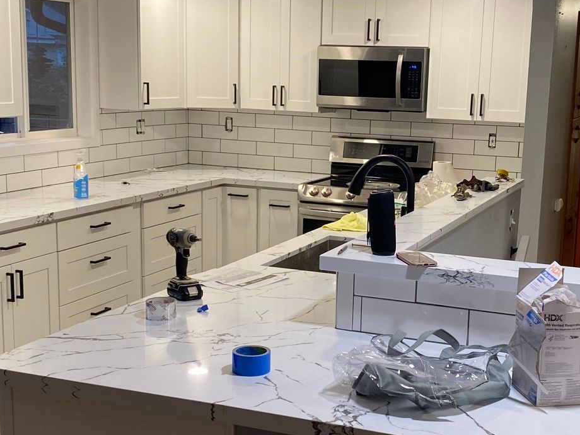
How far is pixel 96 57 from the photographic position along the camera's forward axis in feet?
18.1

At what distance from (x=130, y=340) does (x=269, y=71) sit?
3.87m

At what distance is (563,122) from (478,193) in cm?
132

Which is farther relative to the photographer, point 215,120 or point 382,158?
point 215,120

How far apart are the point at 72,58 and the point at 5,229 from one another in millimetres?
1761

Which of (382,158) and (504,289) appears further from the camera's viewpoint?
(382,158)

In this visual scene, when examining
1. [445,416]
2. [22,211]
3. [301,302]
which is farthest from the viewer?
[22,211]

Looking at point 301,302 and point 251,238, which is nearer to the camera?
point 301,302

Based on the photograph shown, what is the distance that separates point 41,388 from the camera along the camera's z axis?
1.96 m

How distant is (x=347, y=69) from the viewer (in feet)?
18.3

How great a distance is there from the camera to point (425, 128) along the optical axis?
5826mm

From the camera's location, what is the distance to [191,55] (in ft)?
19.4

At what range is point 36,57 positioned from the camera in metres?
5.21

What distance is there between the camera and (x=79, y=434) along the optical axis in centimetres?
203

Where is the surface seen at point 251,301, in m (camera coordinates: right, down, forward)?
(-0.12, 0.26, 2.67)

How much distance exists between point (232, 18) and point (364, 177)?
330 centimetres

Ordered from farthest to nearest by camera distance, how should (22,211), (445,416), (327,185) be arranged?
(327,185) → (22,211) → (445,416)

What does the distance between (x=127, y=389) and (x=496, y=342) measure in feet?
2.99

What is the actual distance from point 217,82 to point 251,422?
4.42 meters

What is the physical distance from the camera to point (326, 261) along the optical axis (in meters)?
2.33

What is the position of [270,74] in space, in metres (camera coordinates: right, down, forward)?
(-0.13, -0.95, 5.89)

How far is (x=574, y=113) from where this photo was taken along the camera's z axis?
5.92m

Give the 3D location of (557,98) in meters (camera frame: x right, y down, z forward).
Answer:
(1.60, -0.71, 5.14)
